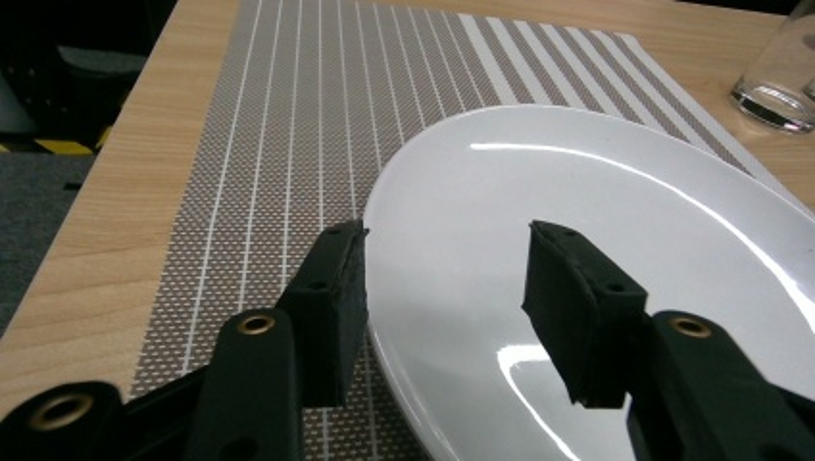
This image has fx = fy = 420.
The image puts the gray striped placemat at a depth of 211 millimetres.
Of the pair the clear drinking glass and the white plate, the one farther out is the clear drinking glass.
